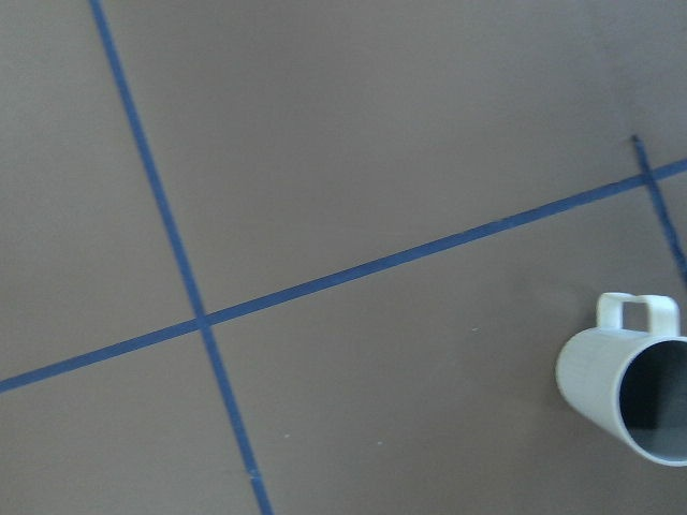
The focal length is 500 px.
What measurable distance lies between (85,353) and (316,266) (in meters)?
0.212

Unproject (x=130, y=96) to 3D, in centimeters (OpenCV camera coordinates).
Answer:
(-18.8, -14.5, 43.8)

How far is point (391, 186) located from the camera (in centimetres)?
43.2

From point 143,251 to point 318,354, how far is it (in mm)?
176

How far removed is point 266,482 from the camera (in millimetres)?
421

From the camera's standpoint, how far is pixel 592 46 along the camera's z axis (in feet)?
1.429

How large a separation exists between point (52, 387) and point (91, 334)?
57 millimetres

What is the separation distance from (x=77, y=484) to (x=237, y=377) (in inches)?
6.45

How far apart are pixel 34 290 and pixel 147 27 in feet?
0.823

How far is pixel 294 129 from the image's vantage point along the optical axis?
0.435 m

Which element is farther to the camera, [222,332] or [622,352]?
[222,332]

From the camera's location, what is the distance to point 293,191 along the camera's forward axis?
1.420ft

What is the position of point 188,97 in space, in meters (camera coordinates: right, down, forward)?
(-0.136, -0.143, 0.438)

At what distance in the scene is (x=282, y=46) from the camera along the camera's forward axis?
0.439 meters

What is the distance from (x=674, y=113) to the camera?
431 mm

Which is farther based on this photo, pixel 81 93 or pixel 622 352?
pixel 81 93

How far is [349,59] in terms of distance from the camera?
17.23 inches

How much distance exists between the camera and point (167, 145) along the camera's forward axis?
43.6cm

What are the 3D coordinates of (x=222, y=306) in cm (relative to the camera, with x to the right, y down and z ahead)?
(-10.4, 3.9, 42.9)

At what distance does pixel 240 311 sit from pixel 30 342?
0.184m
